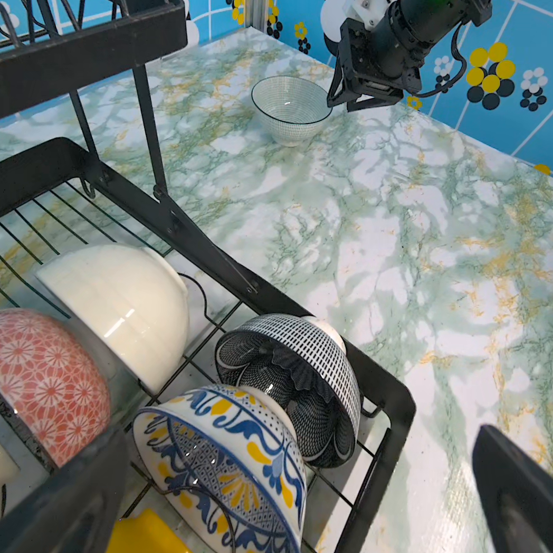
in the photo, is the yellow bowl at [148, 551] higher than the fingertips No.
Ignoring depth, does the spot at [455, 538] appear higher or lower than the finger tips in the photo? The spot at [455, 538] is lower in the photo.
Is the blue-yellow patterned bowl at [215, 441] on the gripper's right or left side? Left!
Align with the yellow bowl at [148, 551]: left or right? Left, no doubt.
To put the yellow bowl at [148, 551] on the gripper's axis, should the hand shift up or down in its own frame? In the end effector's frame, the vertical direction toward the yellow bowl at [148, 551] is down.
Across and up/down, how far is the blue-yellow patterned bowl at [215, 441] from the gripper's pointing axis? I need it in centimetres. Move the gripper 3.7 cm to the left and 6.7 cm down.
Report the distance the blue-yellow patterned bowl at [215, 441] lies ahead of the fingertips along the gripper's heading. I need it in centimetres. 4.9 cm along the approach axis.
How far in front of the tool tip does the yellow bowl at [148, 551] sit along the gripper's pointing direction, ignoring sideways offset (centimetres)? Around 2.6 cm to go.
